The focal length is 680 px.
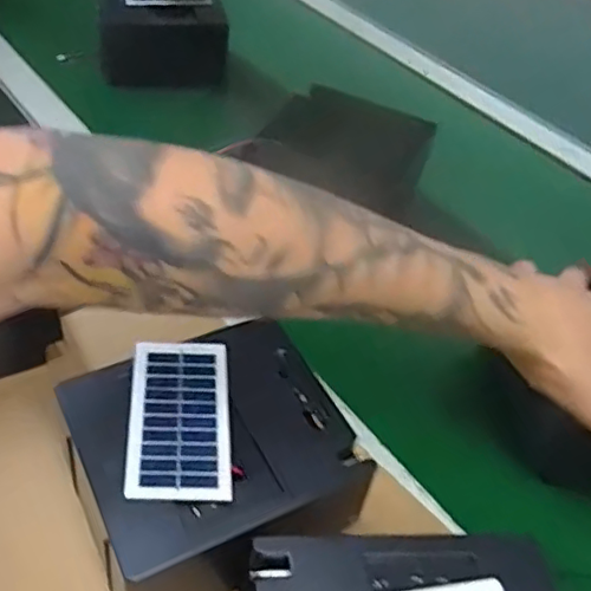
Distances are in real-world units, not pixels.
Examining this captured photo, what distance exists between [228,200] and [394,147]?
0.354 metres

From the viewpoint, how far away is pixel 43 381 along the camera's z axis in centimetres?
44.4

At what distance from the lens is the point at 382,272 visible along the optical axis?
32.2 cm

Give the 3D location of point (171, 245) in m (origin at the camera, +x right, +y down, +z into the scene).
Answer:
(-0.051, -0.021, 0.276)

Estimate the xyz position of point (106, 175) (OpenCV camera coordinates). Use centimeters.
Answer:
(-7.6, -4.8, 26.3)

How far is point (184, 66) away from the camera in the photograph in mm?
727

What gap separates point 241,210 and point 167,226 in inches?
1.31

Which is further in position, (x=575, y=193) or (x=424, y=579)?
(x=575, y=193)

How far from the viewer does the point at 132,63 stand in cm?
69.8

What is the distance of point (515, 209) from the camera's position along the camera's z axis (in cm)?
77.9

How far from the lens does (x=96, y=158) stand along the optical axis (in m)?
0.264

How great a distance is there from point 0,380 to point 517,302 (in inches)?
12.63

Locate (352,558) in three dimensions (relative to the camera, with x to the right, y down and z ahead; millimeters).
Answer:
(25, 121, 328)

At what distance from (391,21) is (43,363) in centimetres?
87.9

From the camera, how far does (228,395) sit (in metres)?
0.376

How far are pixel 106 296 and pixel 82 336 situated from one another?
207 millimetres

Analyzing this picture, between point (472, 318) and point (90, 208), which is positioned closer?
point (90, 208)

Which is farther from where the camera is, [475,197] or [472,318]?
[475,197]

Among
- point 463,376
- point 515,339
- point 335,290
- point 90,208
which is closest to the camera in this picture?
point 90,208

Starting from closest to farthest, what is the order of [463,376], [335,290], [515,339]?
[335,290] < [515,339] < [463,376]

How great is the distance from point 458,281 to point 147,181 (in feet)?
0.513

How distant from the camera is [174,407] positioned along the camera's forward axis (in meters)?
0.362

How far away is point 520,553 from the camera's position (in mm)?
345
